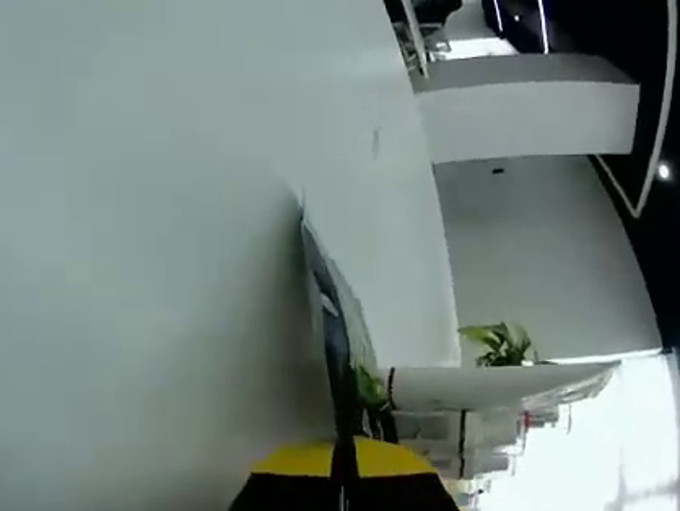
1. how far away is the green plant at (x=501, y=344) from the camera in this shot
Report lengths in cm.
around 99.3 cm
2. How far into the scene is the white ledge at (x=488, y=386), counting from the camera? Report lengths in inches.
around 7.2 in
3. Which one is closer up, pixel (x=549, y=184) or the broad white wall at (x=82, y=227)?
the broad white wall at (x=82, y=227)
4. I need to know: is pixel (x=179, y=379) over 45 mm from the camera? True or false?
true
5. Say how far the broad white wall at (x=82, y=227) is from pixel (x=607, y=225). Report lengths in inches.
around 141.4 in
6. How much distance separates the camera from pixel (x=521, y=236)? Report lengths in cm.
around 277.4 cm
